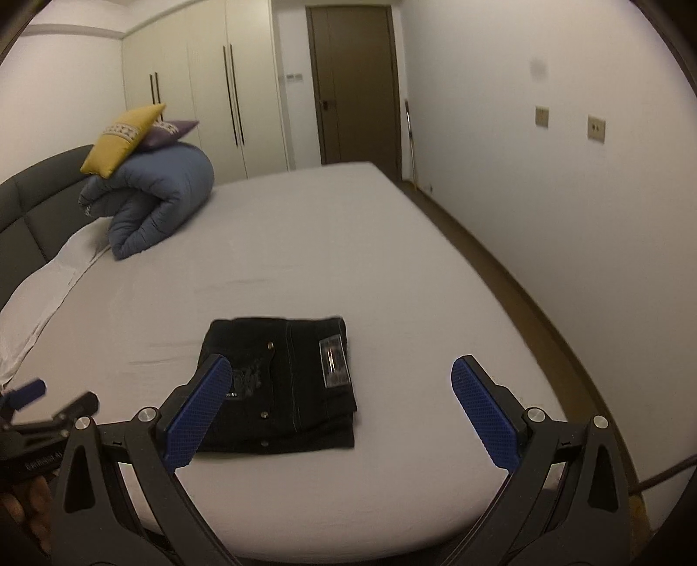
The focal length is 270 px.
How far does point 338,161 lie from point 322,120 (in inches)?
18.73

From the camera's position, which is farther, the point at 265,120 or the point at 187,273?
the point at 265,120

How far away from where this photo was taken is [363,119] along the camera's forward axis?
7.781 feet

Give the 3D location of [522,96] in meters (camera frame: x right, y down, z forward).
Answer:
(0.913, -1.026, 0.943)

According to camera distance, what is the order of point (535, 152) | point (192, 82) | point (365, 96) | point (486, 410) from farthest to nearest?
point (365, 96) → point (192, 82) → point (535, 152) → point (486, 410)

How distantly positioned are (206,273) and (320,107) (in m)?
2.376

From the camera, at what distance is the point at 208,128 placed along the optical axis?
5.949ft

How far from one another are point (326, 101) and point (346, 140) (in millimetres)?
473

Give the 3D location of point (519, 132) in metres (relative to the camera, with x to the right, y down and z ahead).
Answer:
(0.922, -0.858, 1.079)

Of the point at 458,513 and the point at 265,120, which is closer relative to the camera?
the point at 458,513

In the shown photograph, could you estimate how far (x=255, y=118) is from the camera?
1.873 metres

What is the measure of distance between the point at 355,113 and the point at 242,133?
3.736 ft

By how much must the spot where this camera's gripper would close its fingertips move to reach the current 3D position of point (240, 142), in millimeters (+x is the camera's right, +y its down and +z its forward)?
(-931, -1308, 1832)

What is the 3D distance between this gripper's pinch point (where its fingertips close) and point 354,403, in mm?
235

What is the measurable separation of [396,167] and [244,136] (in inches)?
62.95

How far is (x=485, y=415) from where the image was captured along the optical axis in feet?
0.283

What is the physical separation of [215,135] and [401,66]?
1952 millimetres

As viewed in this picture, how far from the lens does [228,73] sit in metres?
1.571

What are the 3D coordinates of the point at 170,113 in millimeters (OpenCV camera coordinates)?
(-1583, -1570, 1633)

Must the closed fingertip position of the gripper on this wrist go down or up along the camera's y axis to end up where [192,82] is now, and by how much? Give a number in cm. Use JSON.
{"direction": "up", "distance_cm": 183.0}

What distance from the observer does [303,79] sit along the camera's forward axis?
80.55 inches

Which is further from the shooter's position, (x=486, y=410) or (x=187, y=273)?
(x=187, y=273)

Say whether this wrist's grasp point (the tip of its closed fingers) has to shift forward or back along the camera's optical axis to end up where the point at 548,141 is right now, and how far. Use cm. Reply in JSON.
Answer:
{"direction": "forward", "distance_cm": 77.1}

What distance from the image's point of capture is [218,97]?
66.08 inches

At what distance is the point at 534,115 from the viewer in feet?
3.020

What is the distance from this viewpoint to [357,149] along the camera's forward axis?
2543 millimetres

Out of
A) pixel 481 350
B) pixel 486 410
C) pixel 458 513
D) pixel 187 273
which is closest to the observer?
pixel 486 410
